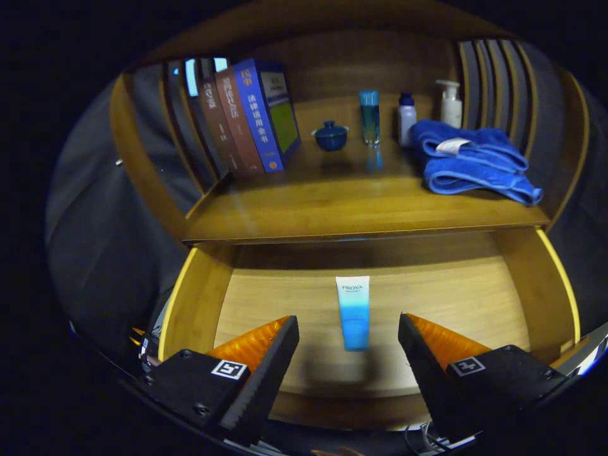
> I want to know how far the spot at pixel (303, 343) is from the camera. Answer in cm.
Approximately 23.8cm.
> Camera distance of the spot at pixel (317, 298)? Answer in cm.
Approximately 28.4cm.
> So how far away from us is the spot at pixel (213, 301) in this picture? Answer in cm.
Approximately 29.9cm.
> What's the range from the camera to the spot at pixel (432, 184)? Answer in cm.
Approximately 21.2cm.
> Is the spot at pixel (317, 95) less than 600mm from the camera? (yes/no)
Yes.
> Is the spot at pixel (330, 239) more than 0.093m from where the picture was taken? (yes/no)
Yes.
